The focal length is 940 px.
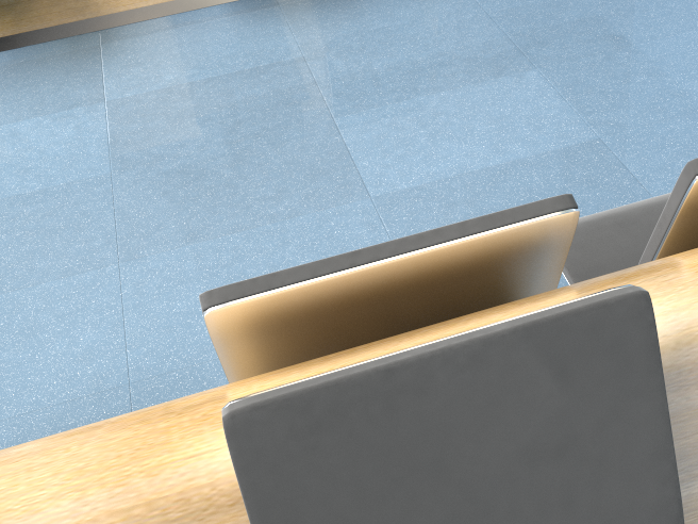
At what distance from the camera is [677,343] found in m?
1.15

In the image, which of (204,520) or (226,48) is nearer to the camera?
(204,520)

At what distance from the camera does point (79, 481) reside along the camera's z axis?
3.60 ft

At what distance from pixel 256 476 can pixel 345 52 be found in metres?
2.70

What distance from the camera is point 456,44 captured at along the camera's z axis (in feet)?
11.3

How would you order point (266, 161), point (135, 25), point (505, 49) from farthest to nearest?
point (135, 25)
point (505, 49)
point (266, 161)

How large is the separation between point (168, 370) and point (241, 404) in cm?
139

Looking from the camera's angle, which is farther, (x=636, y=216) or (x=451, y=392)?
(x=636, y=216)

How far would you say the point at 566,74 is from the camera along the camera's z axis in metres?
3.18

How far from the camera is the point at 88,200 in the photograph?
9.79 feet

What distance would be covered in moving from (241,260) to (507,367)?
1.68 meters

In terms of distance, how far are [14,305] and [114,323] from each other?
1.05 ft

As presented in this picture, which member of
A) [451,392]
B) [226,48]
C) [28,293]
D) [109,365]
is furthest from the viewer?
[226,48]

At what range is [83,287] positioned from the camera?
265cm

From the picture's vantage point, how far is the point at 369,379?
39.7 inches

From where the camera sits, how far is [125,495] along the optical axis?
109 centimetres

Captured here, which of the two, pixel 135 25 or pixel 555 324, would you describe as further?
pixel 135 25

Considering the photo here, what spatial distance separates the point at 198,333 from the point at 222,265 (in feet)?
0.87

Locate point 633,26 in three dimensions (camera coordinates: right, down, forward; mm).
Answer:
(1046, -867, 3378)

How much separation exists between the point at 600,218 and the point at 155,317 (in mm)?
1204

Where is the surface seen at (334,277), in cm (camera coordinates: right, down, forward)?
(-2, 2, 115)

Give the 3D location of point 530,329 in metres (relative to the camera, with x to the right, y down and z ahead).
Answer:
(0.20, 0.07, 1.03)

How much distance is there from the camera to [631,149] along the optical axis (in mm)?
2783
